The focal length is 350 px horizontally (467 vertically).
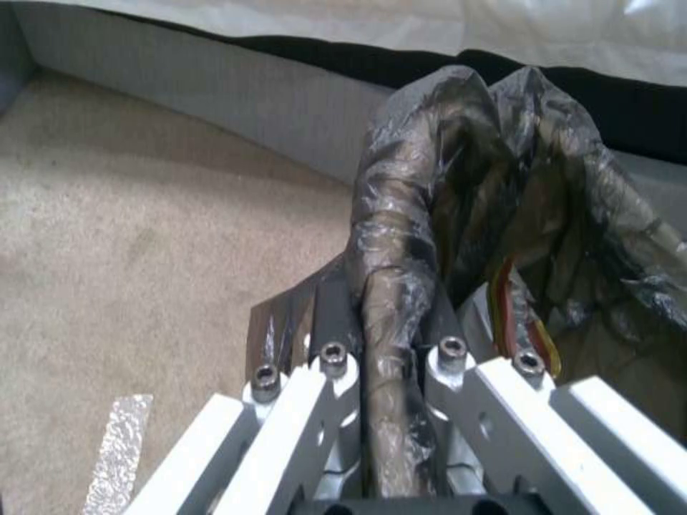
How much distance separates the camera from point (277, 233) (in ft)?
2.112

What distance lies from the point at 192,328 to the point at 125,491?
0.574ft

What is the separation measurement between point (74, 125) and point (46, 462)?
18.49 inches

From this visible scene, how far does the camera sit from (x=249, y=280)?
58.7cm

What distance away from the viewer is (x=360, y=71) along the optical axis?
1.961 feet

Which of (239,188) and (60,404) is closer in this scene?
(60,404)

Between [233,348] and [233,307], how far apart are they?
0.178ft

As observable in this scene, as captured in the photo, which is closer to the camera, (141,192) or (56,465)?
(56,465)

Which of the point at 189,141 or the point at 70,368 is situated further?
the point at 189,141

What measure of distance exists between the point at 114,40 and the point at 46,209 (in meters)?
0.258

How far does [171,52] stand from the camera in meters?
0.641

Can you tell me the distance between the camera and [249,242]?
622mm

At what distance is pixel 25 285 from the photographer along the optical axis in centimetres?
50.5

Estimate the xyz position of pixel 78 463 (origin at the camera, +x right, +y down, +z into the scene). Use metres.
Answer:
(-0.322, 0.187, 0.424)

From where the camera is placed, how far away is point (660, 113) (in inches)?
22.39

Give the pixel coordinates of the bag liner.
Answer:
[401,287]

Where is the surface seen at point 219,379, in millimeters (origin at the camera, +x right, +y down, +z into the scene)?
(-177, 130, 505)

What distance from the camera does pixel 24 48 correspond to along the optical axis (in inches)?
25.31
